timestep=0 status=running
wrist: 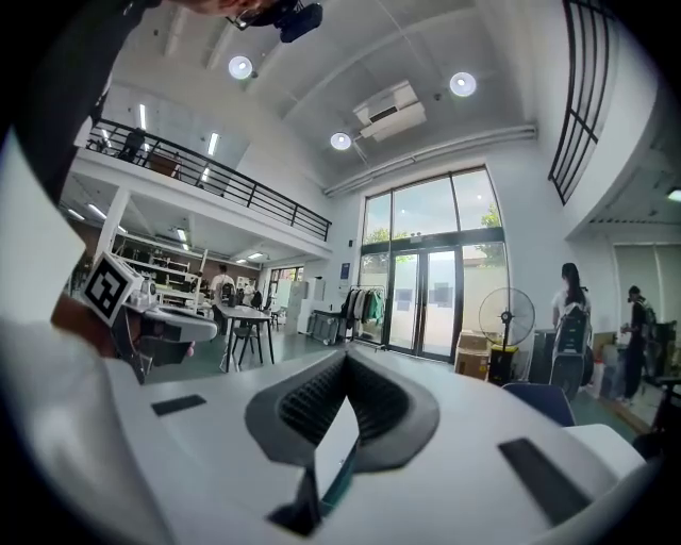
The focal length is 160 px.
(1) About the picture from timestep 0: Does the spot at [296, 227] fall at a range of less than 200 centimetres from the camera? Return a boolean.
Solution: False
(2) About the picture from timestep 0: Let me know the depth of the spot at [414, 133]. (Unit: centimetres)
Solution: 348
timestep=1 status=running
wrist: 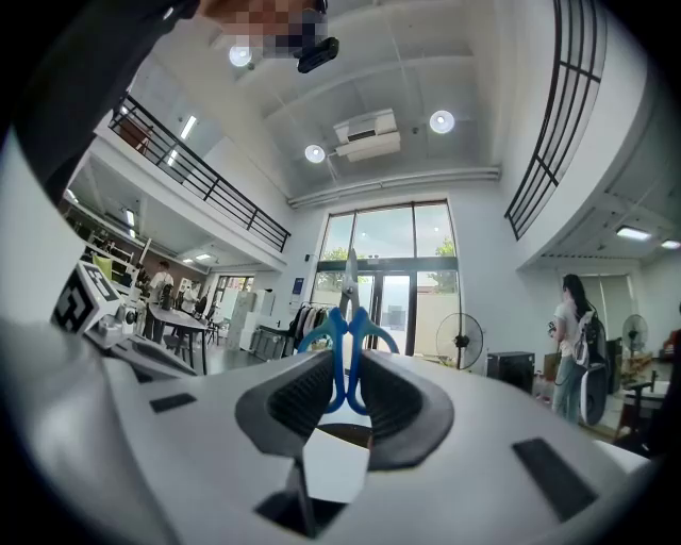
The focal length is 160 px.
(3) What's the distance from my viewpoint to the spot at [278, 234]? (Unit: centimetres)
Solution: 479
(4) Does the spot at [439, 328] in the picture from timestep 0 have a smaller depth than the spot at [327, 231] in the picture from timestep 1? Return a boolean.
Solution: True
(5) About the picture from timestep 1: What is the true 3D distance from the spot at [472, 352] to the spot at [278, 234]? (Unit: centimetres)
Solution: 549
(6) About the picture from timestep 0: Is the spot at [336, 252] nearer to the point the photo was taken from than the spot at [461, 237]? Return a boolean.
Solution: False
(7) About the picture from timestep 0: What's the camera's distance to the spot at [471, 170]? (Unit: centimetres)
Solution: 305
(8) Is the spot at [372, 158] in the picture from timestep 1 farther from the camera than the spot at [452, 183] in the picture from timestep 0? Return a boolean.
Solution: True
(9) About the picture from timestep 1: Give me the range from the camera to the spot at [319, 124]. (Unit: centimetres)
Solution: 351
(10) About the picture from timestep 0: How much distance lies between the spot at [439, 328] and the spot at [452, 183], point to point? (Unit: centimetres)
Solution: 354
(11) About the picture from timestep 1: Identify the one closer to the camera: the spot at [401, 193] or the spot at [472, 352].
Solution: spot at [472, 352]
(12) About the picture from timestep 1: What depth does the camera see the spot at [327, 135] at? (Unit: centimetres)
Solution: 381
